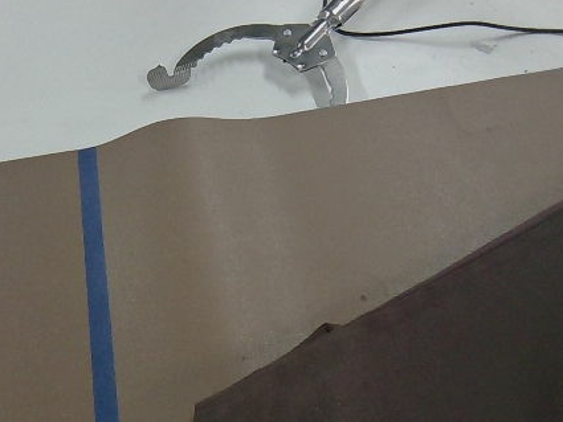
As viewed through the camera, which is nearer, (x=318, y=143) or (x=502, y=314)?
(x=502, y=314)

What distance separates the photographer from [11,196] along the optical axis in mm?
311

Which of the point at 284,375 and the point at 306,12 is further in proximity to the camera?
the point at 306,12

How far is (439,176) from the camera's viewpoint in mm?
324

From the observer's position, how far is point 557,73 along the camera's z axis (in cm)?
36.4

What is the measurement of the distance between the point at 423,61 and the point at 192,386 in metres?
0.358

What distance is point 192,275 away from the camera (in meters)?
0.290

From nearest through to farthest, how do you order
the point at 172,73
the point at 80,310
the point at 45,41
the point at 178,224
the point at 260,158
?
the point at 80,310, the point at 178,224, the point at 260,158, the point at 172,73, the point at 45,41

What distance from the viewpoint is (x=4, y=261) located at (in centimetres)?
29.1

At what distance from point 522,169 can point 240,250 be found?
0.501 ft

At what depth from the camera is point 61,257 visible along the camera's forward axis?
293 mm

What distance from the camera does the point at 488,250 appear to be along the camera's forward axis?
29.5cm

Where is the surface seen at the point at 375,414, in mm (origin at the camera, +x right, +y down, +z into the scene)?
(39, 85, 257)

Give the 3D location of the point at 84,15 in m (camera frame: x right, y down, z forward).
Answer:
(-0.176, -0.175, 0.542)

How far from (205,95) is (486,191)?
25.2cm

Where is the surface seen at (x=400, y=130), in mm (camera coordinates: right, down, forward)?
(64, -44, 340)

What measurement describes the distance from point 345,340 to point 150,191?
0.412 feet

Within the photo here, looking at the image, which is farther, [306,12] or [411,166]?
[306,12]

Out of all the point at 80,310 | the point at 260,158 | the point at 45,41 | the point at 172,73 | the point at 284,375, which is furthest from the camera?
the point at 45,41

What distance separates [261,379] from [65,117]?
310 millimetres

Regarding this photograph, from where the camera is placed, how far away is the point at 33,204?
0.309 metres

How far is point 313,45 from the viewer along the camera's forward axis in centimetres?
49.0

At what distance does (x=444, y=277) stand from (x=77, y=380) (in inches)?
6.73
